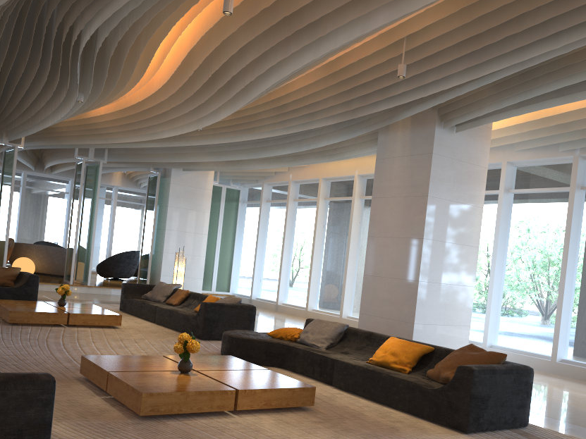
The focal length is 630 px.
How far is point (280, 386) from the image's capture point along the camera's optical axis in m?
5.34

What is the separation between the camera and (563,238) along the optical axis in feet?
33.1

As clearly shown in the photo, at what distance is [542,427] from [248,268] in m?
13.3

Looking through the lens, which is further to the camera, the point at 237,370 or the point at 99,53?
the point at 99,53

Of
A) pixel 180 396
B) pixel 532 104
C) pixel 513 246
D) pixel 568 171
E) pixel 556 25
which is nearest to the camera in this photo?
pixel 180 396

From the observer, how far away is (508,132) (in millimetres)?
10495

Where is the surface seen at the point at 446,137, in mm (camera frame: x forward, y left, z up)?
(9278, -2260, 1203)

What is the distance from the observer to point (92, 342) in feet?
26.6

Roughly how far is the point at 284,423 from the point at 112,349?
3.54m

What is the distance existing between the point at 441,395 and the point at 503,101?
13.4ft

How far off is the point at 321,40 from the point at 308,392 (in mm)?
3641

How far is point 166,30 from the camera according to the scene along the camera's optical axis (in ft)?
26.2

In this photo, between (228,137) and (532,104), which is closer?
(532,104)

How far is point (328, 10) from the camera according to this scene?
601cm

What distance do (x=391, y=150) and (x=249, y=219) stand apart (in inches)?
367

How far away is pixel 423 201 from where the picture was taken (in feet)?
30.0

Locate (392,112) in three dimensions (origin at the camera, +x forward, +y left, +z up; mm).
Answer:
(9151, -1440, 1542)

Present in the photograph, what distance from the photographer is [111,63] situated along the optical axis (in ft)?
35.3

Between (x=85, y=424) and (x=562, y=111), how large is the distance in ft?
25.6

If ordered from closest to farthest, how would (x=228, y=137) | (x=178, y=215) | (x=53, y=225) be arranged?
(x=228, y=137)
(x=178, y=215)
(x=53, y=225)

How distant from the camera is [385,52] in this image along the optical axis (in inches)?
301

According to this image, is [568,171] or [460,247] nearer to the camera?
[460,247]

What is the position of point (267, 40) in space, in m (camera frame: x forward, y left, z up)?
(7.25, 0.28, 2.00)
